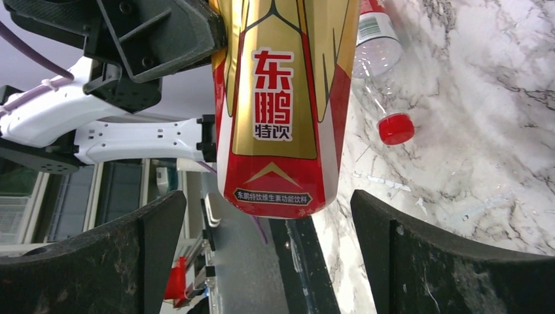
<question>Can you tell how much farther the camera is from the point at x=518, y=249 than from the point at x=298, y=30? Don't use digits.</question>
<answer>One hundred eight millimetres.</answer>
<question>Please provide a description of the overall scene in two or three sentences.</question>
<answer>A red and gold container bearing Chinese lettering is in the foreground, with dark gripper parts around it. To the right is a pale surface with a grey marbled pattern, on which there is a transparent bottle with a red cap. To the left are white and black mechanical parts, a grey floor and a dim indoor background.</answer>
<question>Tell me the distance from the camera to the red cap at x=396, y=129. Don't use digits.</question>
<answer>Two hundred sixty-seven millimetres.</answer>
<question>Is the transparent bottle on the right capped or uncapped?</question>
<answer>The transparent bottle is capped.</answer>
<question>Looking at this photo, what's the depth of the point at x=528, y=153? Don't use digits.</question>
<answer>Two hundred eleven millimetres.</answer>
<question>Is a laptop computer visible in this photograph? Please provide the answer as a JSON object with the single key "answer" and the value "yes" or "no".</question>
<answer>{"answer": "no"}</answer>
